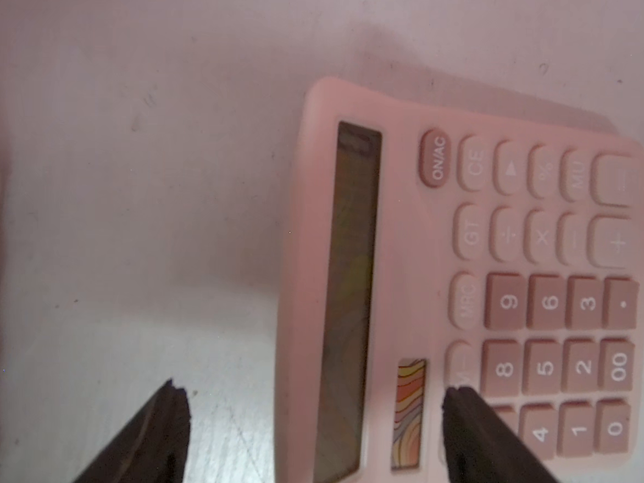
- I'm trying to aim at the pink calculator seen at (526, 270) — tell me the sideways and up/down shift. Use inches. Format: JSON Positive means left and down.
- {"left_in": -2.8, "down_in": -0.4}
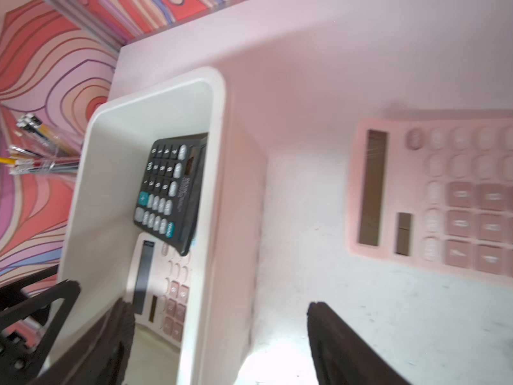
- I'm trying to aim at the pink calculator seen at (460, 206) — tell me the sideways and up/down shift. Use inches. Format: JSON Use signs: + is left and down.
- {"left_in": -7.4, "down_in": -0.1}
